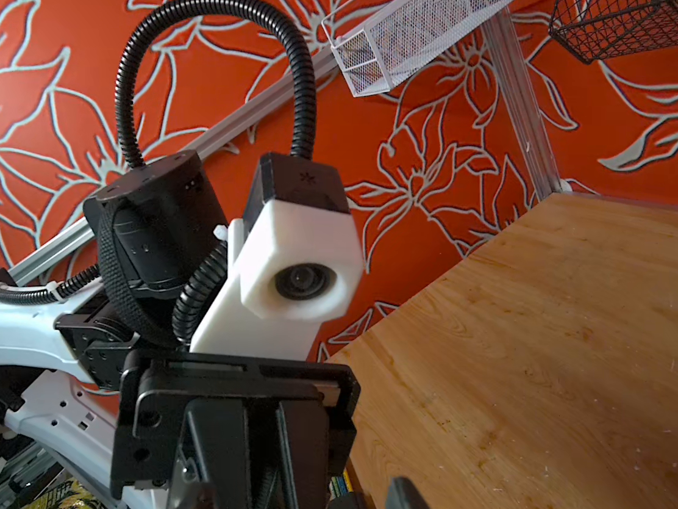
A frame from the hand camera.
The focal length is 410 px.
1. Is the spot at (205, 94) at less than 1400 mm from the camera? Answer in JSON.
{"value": true}
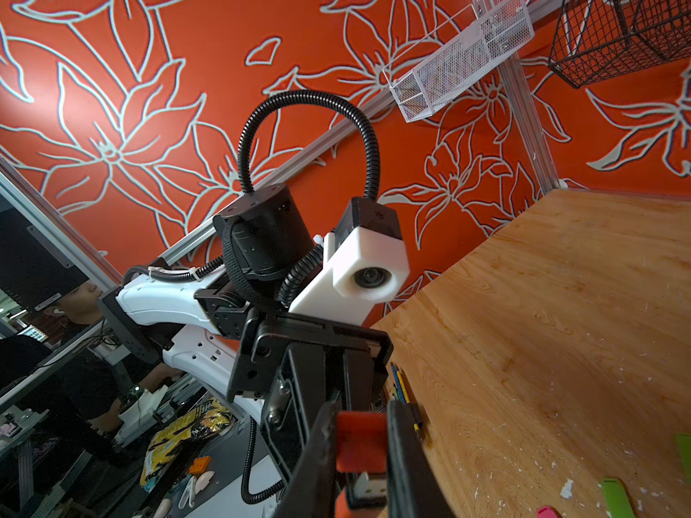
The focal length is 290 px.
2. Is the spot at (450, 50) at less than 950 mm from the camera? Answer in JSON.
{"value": true}
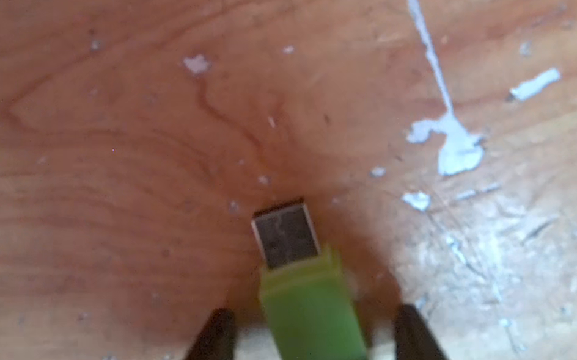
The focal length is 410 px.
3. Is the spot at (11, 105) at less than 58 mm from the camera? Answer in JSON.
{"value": false}
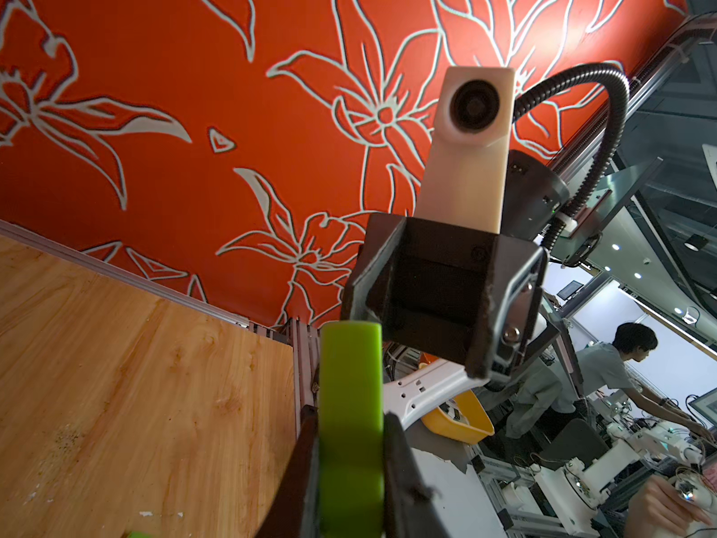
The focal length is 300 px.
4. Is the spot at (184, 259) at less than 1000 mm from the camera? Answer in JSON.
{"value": true}
